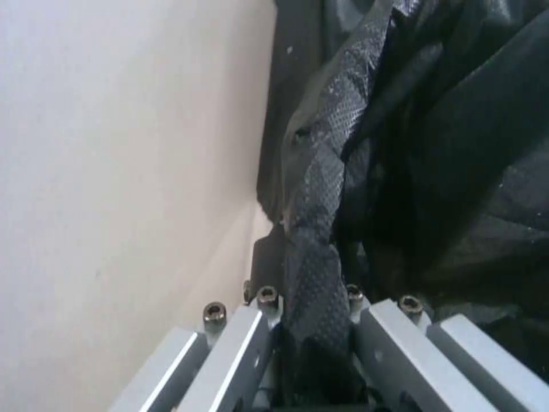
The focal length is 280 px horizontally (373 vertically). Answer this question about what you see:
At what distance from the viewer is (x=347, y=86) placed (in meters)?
0.127
